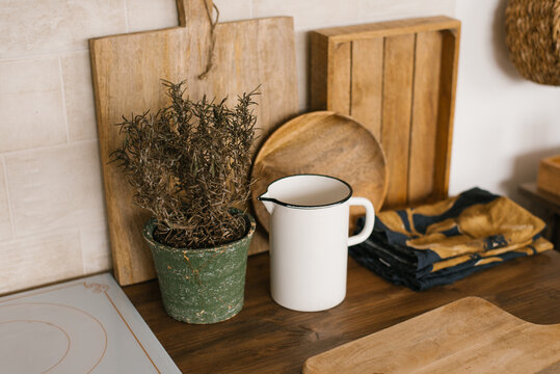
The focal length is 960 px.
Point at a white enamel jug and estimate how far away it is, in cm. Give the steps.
Position in the image: (311, 239)
Edges: (305, 311), (316, 175)
Span in pixels = sqrt((316 - 305)**2 + (311 - 175)**2) = 136 px
Actual span ~ 20.6 cm
Depth = focal length * actual span / span in pixels = 960 * 20.6 / 136 = 145.4 cm
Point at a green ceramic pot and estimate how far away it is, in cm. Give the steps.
Position in the image: (202, 277)
Edges: (158, 275), (244, 279)
Span in pixels = sqrt((244 - 158)**2 + (279 - 275)**2) = 86 px
Actual span ~ 12.6 cm
Depth = focal length * actual span / span in pixels = 960 * 12.6 / 86 = 140.7 cm
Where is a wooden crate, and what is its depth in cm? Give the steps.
Position in the image: (394, 96)
Edges: (363, 25), (442, 197)
Span in pixels = sqrt((442 - 363)**2 + (197 - 25)**2) = 189 px
Actual span ~ 33.3 cm
Depth = focal length * actual span / span in pixels = 960 * 33.3 / 189 = 169.1 cm
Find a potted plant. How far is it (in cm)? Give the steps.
Position in the image: (193, 199)
Edges: (181, 83), (206, 322)
Span in pixels = sqrt((206 - 181)**2 + (322 - 83)**2) = 240 px
Actual span ~ 34.7 cm
Depth = focal length * actual span / span in pixels = 960 * 34.7 / 240 = 138.8 cm
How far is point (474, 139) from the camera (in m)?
1.860
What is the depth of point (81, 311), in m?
1.464
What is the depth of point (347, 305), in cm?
148.5
